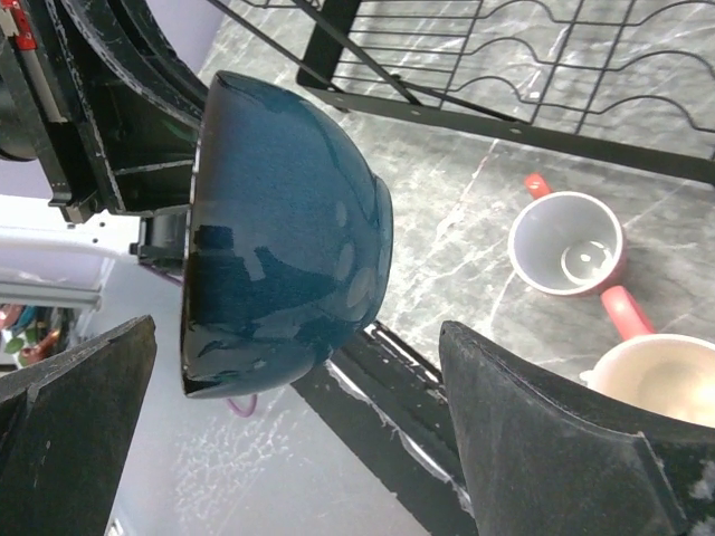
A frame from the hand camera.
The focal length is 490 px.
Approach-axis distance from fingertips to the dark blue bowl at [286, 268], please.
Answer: 0.009m.
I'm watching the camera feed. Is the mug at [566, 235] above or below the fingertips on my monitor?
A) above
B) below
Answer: A
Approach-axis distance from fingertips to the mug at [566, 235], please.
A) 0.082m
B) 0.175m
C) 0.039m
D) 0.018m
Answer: B
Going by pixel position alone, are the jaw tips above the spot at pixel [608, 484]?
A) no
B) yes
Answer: B
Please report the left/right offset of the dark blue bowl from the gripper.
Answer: Left by 0.002m.
